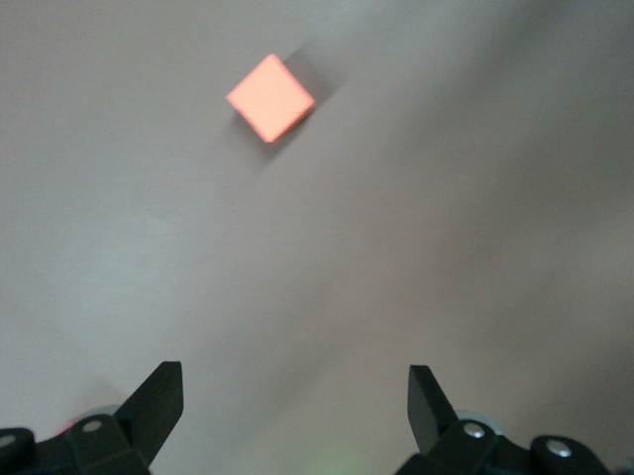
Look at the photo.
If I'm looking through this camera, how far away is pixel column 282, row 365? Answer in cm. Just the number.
52
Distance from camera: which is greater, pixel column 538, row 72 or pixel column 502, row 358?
pixel column 502, row 358
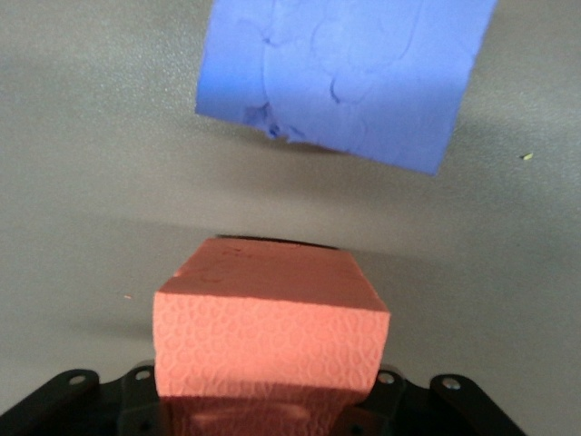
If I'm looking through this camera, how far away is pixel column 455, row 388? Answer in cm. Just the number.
11
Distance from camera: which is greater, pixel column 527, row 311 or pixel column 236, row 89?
pixel column 527, row 311
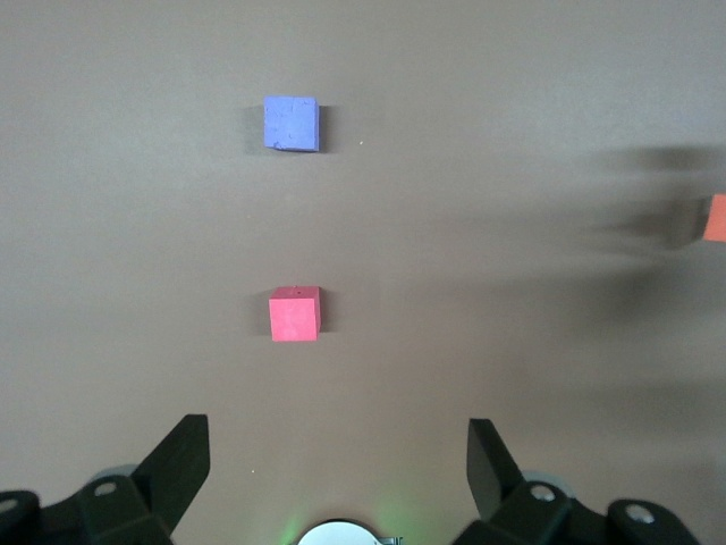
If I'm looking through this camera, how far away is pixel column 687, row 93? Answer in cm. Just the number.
58
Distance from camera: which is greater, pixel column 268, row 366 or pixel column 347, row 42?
pixel column 268, row 366
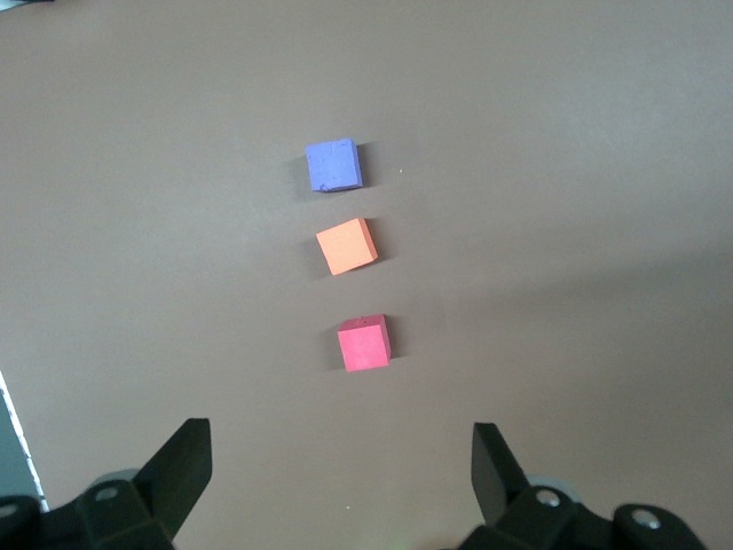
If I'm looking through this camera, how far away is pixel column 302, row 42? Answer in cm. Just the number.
61
